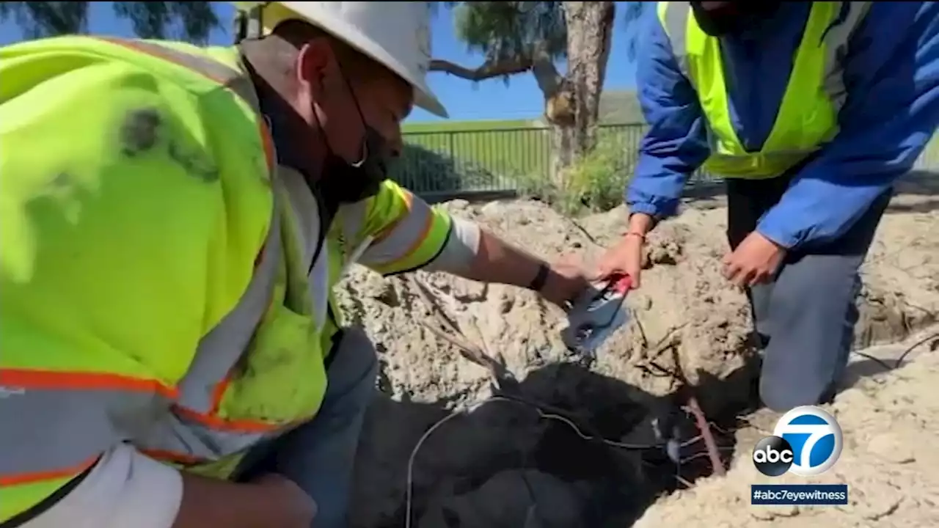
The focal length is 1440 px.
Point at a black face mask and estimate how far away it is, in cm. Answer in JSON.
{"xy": [356, 173], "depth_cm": 229.3}
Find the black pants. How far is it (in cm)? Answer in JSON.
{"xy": [802, 299], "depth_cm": 275.5}
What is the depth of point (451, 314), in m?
3.18
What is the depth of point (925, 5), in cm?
234.3
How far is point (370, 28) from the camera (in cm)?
204.0
